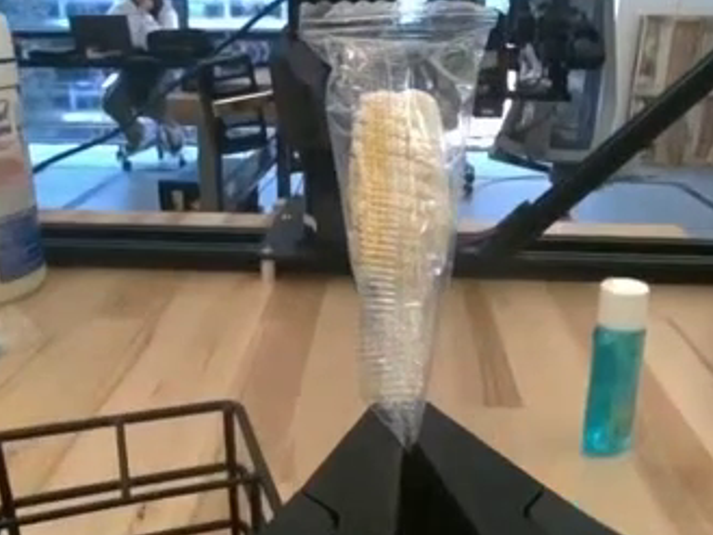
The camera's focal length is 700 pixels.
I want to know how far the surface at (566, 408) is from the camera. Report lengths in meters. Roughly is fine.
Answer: 0.41
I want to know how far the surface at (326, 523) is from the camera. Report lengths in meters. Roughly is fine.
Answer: 0.07
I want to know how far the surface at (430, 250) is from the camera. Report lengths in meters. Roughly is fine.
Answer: 0.11
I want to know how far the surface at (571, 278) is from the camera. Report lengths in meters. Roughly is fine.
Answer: 0.60
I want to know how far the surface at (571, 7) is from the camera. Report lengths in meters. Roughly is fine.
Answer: 1.80
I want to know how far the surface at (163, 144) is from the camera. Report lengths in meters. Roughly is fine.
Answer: 3.92
